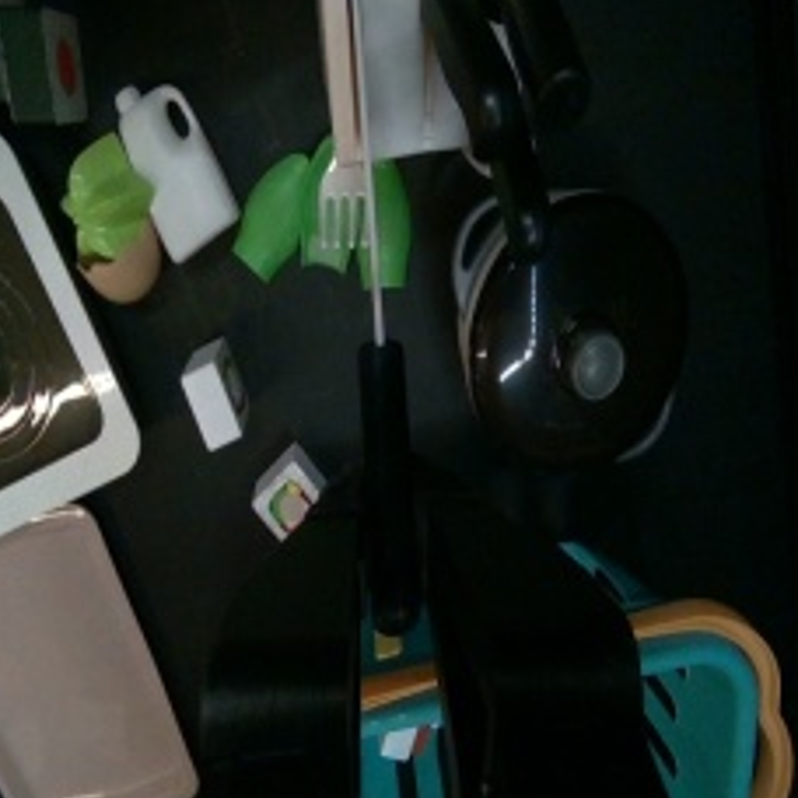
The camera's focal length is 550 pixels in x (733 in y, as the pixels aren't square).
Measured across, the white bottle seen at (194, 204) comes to 3 cm.
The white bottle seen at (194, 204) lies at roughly 28 cm from the camera.
